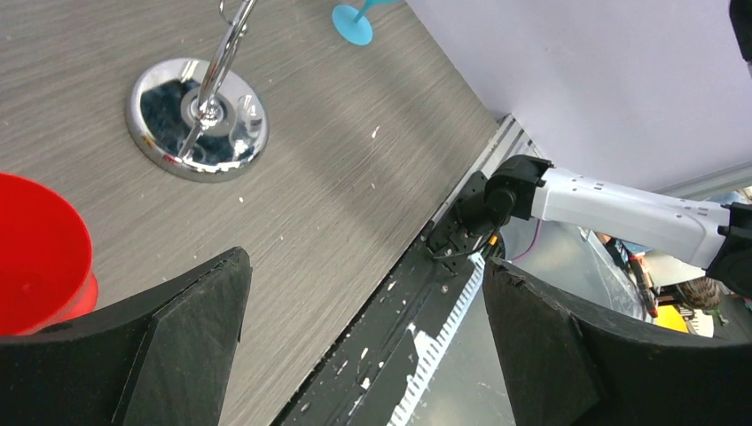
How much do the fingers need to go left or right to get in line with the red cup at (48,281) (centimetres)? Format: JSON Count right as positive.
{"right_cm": -23}

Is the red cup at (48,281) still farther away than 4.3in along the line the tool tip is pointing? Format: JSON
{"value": false}

